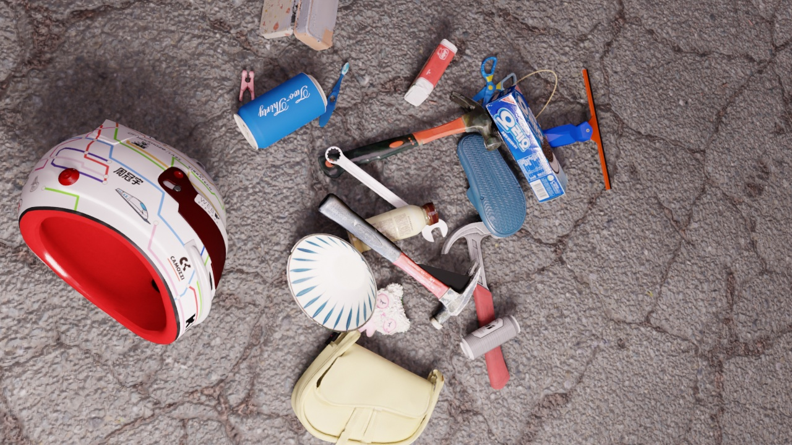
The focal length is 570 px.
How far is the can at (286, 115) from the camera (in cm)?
97.3
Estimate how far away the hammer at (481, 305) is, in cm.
107.4
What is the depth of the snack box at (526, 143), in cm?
108.1
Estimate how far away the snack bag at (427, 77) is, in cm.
105.6
